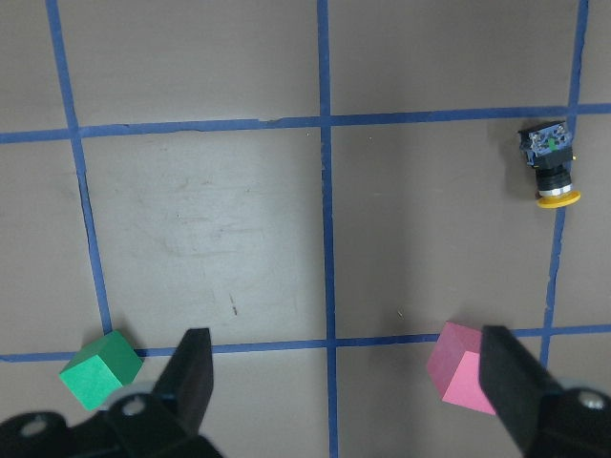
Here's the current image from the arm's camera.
Would moving the gripper left take it toward the pink cube at [452, 366]?
a) Yes b) No
b)
If the pink cube at [452, 366] marks the destination, how far should the green cube at [107, 364] travel left/right, up/down and forward/back as the camera sees it?
a) right 343 mm, down 3 mm, forward 4 mm b) left 343 mm, down 3 mm, forward 4 mm
a)
